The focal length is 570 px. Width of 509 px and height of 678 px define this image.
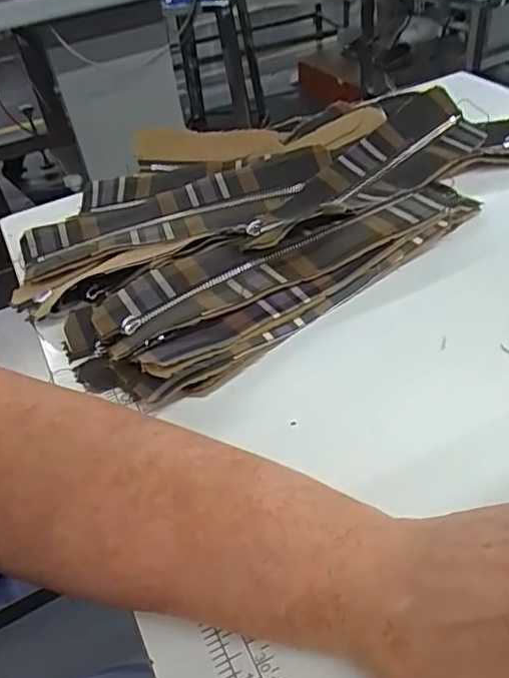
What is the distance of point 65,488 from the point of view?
229 mm

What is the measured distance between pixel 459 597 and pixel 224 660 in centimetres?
10.2

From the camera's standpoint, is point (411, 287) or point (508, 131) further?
point (508, 131)

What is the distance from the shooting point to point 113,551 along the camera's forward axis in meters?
0.22

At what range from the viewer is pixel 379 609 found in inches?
7.43

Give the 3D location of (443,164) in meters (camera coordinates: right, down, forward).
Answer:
(0.158, -0.144, 0.489)

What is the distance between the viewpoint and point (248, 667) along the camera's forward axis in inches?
8.64

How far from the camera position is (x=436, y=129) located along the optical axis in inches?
19.61

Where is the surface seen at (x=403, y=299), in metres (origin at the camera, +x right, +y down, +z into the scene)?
(0.100, -0.026, 0.387)

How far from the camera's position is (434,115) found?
497 millimetres

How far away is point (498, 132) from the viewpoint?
52.1 cm

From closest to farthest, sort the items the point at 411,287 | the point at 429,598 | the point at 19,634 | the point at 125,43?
the point at 429,598 < the point at 411,287 < the point at 19,634 < the point at 125,43

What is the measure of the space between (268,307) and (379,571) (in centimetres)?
20.4

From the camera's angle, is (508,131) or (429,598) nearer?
(429,598)

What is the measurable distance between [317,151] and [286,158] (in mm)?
27

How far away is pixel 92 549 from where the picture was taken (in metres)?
0.22

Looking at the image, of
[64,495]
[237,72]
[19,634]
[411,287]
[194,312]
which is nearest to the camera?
[64,495]

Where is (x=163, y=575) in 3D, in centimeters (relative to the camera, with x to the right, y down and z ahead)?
(-3.6, 9.3, 21.7)

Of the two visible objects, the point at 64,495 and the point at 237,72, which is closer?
the point at 64,495

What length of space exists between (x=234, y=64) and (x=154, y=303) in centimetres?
252.6

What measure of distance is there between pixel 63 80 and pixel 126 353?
153.7 cm

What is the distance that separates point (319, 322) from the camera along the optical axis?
1.236ft

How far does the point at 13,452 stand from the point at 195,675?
0.12 metres
